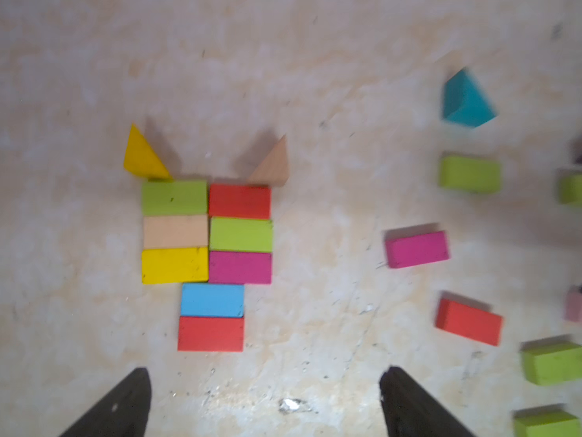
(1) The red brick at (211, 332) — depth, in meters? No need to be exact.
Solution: I'd say 0.25 meters.
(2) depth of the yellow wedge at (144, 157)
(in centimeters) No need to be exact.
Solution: Its depth is about 24 centimeters.
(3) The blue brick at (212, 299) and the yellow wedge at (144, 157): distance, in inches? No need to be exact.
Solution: Approximately 5 inches.
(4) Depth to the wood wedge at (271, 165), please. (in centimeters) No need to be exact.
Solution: Estimated at 25 centimeters.
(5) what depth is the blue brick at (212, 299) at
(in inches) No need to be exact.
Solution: Estimated at 10 inches.
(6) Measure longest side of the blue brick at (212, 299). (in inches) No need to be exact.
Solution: Approximately 2 inches.
